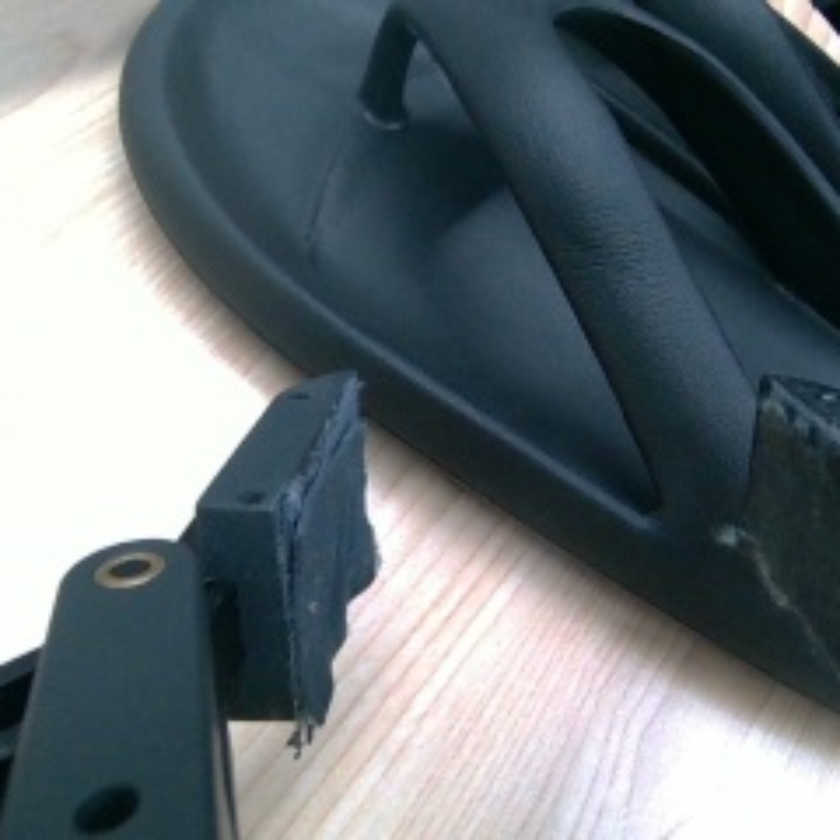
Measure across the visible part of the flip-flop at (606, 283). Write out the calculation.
True size ≈ 11.5 cm
Opposite edges: (472, 481), (742, 85)
Size in the image = sqrt((742 - 472)^2 + (481 - 85)^2) = 479 px
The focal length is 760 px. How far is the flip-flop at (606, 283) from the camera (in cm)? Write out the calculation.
Distance from the camera = focal length * true size / size in the image = 760 * 11.5 / 479 = 18.2 cm
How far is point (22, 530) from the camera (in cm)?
14.0
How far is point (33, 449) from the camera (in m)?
0.146
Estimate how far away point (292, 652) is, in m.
0.077
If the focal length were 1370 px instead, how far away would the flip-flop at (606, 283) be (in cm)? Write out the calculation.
Distance from the camera = focal length * true size / size in the image = 1370 * 11.5 / 479 = 32.9 cm
